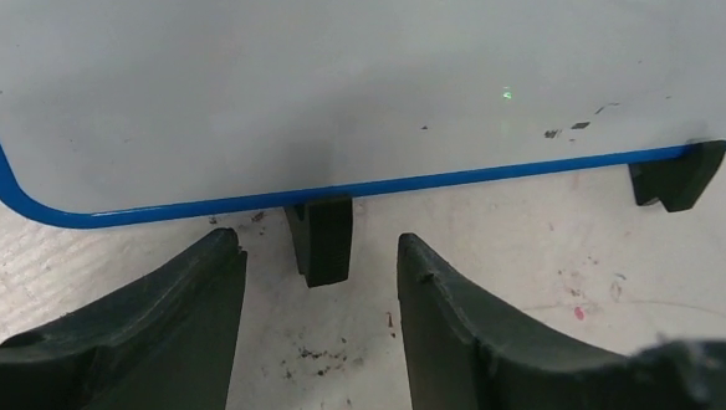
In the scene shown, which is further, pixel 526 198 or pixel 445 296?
pixel 526 198

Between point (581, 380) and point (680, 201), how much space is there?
0.666 feet

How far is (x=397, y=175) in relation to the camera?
6.39 inches

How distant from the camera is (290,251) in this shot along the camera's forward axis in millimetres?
181

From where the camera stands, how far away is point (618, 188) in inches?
9.09

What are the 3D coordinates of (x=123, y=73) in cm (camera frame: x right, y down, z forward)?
(-5.1, -2.8, 11.0)

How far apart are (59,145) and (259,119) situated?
0.05 meters

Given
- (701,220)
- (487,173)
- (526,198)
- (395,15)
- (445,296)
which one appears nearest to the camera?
(445,296)

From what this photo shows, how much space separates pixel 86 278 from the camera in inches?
6.23

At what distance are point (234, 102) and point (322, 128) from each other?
0.98 inches

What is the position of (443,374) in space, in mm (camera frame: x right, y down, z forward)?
(12, 25, 80)

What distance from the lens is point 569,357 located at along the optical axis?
6.9 centimetres

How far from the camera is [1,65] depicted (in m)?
0.10

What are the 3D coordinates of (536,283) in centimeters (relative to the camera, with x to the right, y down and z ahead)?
(6.7, 3.0, 21.3)

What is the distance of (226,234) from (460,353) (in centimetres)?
8.1

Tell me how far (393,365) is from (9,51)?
5.82 inches

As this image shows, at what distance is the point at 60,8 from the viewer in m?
0.10

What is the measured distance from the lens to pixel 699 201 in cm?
24.7

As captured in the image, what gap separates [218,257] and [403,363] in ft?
0.32

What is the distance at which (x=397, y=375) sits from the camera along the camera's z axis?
19.0 cm

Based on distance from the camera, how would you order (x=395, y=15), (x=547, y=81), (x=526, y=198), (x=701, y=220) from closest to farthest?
1. (x=395, y=15)
2. (x=547, y=81)
3. (x=526, y=198)
4. (x=701, y=220)

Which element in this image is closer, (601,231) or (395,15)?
(395,15)

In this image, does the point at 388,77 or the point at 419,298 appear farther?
the point at 388,77
